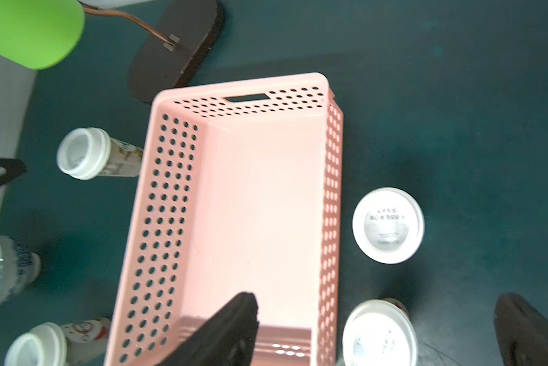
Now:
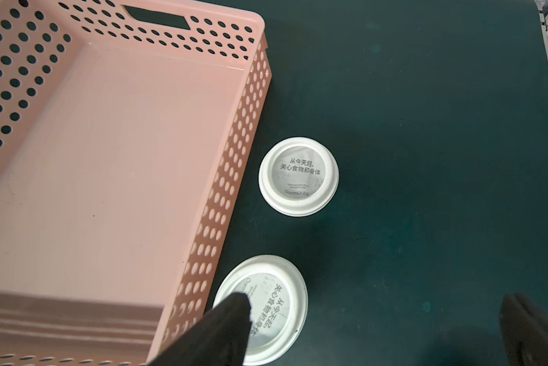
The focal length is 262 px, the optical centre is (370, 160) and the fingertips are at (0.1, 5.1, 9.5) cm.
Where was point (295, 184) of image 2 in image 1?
[386, 233]
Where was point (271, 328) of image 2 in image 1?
[390, 363]
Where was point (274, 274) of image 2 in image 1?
[384, 321]
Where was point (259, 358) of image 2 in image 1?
out of view
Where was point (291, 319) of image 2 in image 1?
[406, 357]
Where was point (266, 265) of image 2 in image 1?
[376, 315]
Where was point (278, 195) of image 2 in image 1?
[373, 247]
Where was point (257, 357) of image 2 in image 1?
out of view
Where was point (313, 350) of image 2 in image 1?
[427, 364]
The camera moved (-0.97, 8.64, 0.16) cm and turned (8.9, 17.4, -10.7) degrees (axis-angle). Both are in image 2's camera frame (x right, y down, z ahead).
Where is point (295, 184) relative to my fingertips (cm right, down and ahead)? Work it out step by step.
Match in image 1: (386, 233)
Lens distortion: small
Corrected for the turn = (386, 233) rotated by (-8.9, -17.4, 10.7) degrees = (284, 277)
Parallax in y = 277 - 184 = 93 px
Pixels from centre = 277 - 160 = 117 px
Depth = (focal length × move down - pixels from centre × move ahead) / parallax = (262 × 8.64 - 117 × 0.16) / 93 = (2263.68 - 18.72) / 93 = 2244.96 / 93 = 24.1 cm
Right of the camera ≈ -6.9 cm
Down from the camera ≈ 2.0 cm
From the fingertips = (right, down, depth) - fingertips = (-6.9, 2.0, 24.1) - (0.1, 5.1, 9.5) = (-7.0, -3.1, 14.6) cm
Between the fingers? no
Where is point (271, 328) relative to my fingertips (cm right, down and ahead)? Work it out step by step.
Match in image 1: (390, 363)
Lens distortion: small
Corrected for the turn = (390, 363) rotated by (-8.9, -17.4, 10.7) degrees = (255, 443)
Parallax in y = 443 - 328 = 115 px
Pixels from centre = 443 - 160 = 283 px
Depth = (focal length × move down - pixels from centre × move ahead) / parallax = (262 × 8.64 - 283 × 0.16) / 115 = (2263.68 - 45.28) / 115 = 2218.4 / 115 = 19.3 cm
Right of the camera ≈ -7.3 cm
Down from the camera ≈ 11.6 cm
From the fingertips = (right, down, depth) - fingertips = (-7.3, 11.6, 19.3) - (0.1, 5.1, 9.5) = (-7.4, 6.5, 9.8) cm
Between the fingers? no
